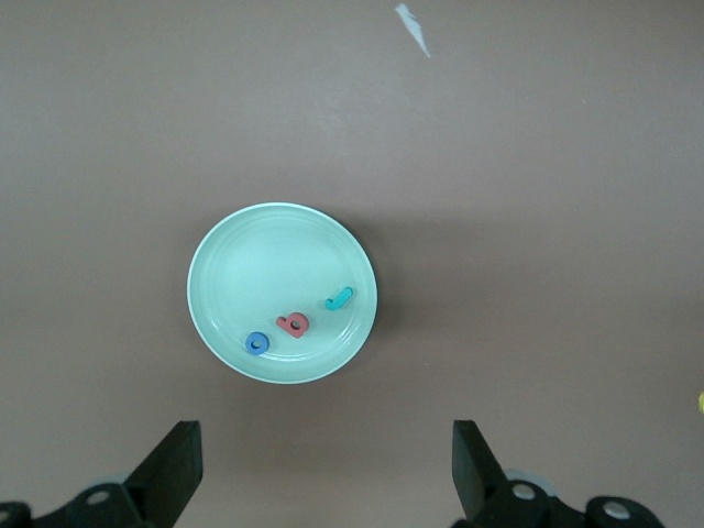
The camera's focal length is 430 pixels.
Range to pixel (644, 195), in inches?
The camera is 17.2 inches from pixel (644, 195).

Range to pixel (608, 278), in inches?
The camera is 18.1 inches from pixel (608, 278).

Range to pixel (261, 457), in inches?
The camera is 20.5 inches from pixel (261, 457).

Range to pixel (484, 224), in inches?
The camera is 17.7 inches from pixel (484, 224).

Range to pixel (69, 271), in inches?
The camera is 18.3 inches from pixel (69, 271).

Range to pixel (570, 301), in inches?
The camera is 18.4 inches from pixel (570, 301).

